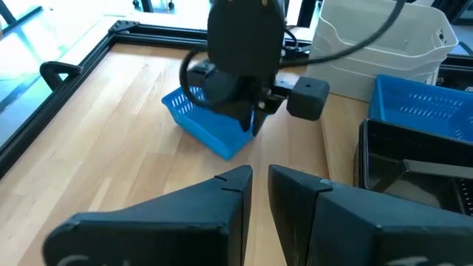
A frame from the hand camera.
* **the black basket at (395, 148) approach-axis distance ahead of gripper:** 21.6 centimetres
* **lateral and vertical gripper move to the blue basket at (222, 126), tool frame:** Left by 4.3 centimetres / down by 8.5 centimetres
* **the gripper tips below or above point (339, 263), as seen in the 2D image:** Above
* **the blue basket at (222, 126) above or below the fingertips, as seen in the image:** Above
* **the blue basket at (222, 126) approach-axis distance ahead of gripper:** 34.4 centimetres
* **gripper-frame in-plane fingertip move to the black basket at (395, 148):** Right by 21.1 centimetres / down by 7.6 centimetres
